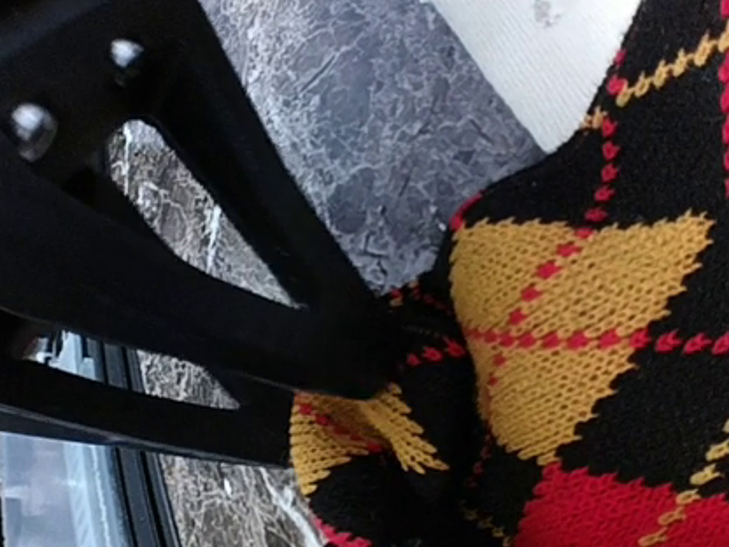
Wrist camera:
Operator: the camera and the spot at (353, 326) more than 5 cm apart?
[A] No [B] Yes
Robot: [B] Yes
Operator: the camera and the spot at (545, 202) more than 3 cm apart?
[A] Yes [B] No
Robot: [A] Yes
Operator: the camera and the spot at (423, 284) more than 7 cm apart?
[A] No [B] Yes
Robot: [B] Yes
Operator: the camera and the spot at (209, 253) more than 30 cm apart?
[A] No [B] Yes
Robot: [A] No
